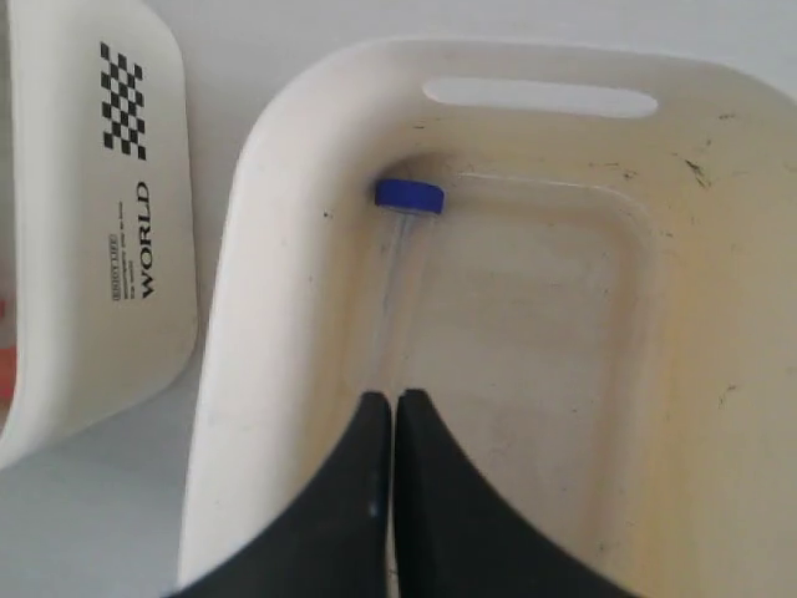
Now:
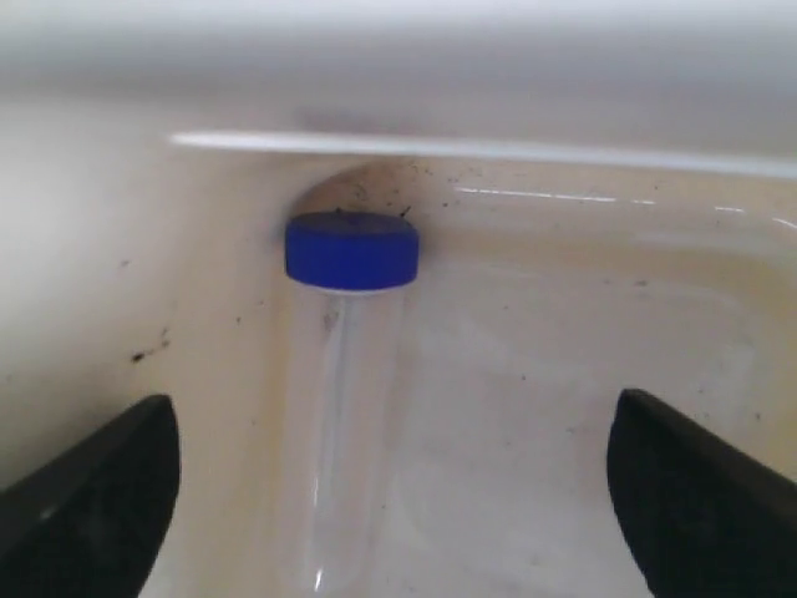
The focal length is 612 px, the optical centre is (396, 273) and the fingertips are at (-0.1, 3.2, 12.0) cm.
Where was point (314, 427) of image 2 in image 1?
[378, 292]
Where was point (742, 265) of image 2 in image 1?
[600, 215]
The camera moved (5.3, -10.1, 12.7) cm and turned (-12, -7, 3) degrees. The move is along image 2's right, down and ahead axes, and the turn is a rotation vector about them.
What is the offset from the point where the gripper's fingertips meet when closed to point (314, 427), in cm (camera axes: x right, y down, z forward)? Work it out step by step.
Same point in image 1: (378, 292)
Lens distortion: small
Without the rotation = (378, 292) rotated by (12, 7, -3) degrees = (451, 161)
Disparity in y = 161 − 427 = -266 px
Pixels from centre = 161 − 273 = -112 px
Depth = (focal length × move down − pixels from centre × move ahead) / disparity = (612 × (-10.1) − (-112) × 12.7) / (-266) = (-6181.2 − (-1422.4)) / (-266) = -4758.8 / (-266) = 17.9 cm
Right of the camera = (x − centre x) × depth / focal length = (314 − 396) × 17.9 / 612 = -2.4 cm
Down from the camera = (y − centre y) × depth / focal length = (427 − 273) × 17.9 / 612 = 4.5 cm
From the fingertips = (right, down, depth) − fingertips = (-2.4, 4.5, 17.9) − (-0.1, 3.2, 12.0) = (-2.3, 1.3, 5.9) cm
If I closed now, would that point be between the fingertips? no
